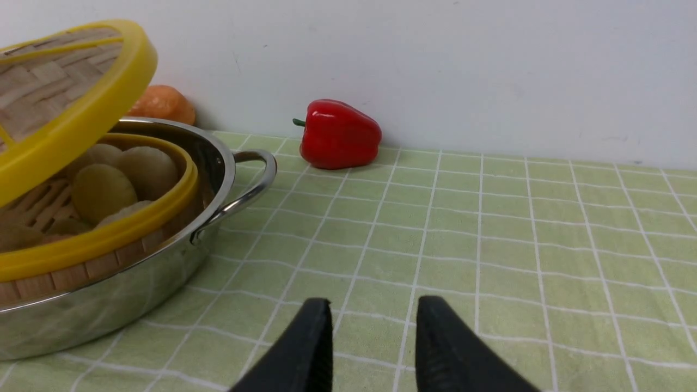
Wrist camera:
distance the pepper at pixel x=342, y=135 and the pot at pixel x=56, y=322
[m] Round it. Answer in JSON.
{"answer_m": 0.32}
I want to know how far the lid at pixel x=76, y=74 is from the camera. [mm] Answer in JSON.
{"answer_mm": 291}
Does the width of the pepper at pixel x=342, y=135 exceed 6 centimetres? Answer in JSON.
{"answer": true}
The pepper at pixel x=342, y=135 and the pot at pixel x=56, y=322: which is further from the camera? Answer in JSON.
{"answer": "pepper"}
